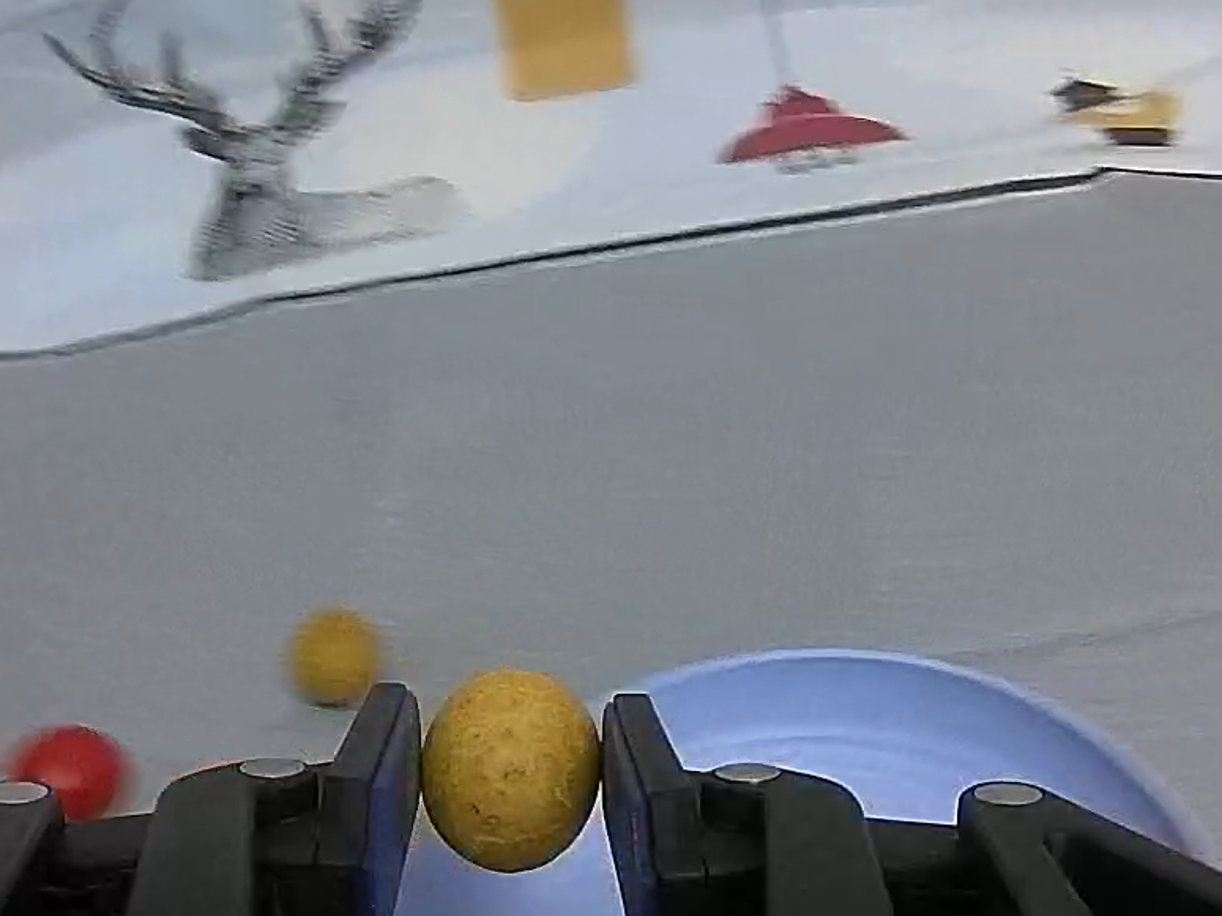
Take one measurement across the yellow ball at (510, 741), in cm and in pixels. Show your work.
True span ≈ 2.4 cm
Edge pixels: (510, 669), (510, 871)
Span in the image = 871 − 669 = 202 px
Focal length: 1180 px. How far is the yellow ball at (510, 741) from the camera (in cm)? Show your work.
Depth = focal length × true span ÷ span in the image = 1180 × 2.4 ÷ 202 = 14.0 cm
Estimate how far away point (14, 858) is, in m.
0.079
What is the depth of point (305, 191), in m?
0.545
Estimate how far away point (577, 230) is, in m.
0.482
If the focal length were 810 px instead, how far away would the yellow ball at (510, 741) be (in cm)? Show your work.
Depth = focal length × true span ÷ span in the image = 810 × 2.4 ÷ 202 = 9.6 cm
